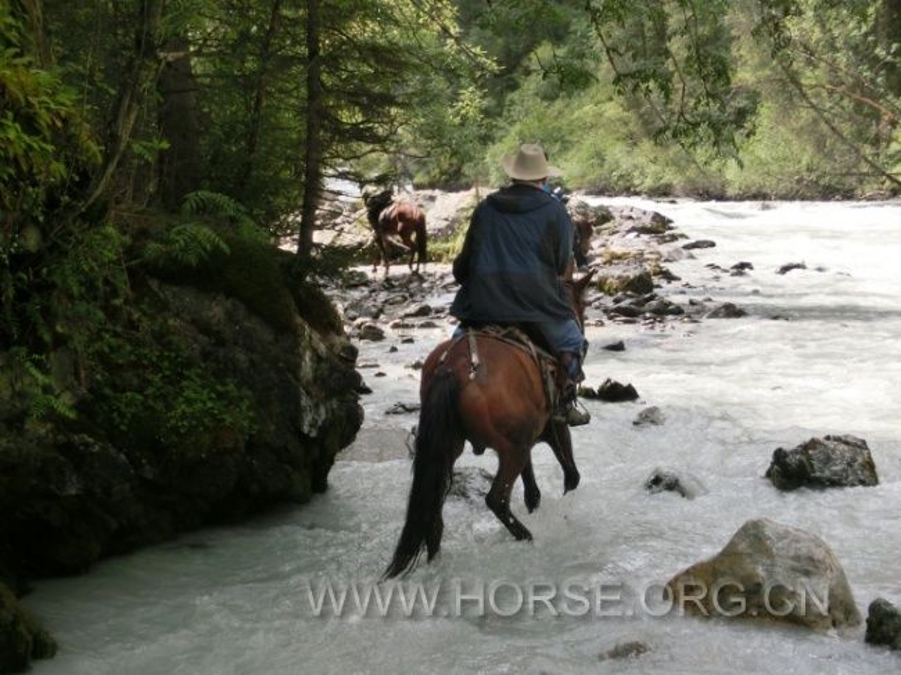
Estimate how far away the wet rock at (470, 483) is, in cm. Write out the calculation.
Endpoints: (452, 477), (488, 490)
Real span ≈ 30.9 cm
Span in the image = √((488 − 452)² + (490 − 477)²) = 38 px
Focal length ≈ 990 px
Depth = focal length × real span ÷ span in the image = 990 × 30.9 ÷ 38 = 805.0 cm
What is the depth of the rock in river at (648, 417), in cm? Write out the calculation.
Endpoints: (632, 420), (664, 419)
Real span ≈ 32.7 cm
Span in the image = √((664 − 632)² + (420 − 419)²) = 32 px
Depth = focal length × real span ÷ span in the image = 990 × 32.7 ÷ 32 = 1011.7 cm
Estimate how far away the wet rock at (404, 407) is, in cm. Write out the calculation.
Endpoints: (385, 409), (419, 408)
Real span ≈ 36.6 cm
Span in the image = √((419 − 385)² + (409 − 408)²) = 34 px
Depth = focal length × real span ÷ span in the image = 990 × 36.6 ÷ 34 = 1065.7 cm
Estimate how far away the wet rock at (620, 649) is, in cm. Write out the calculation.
Endpoints: (599, 655), (648, 647)
Real span ≈ 25.1 cm
Span in the image = √((648 − 599)² + (655 − 647)²) = 50 px
Depth = focal length × real span ÷ span in the image = 990 × 25.1 ÷ 50 = 497.0 cm
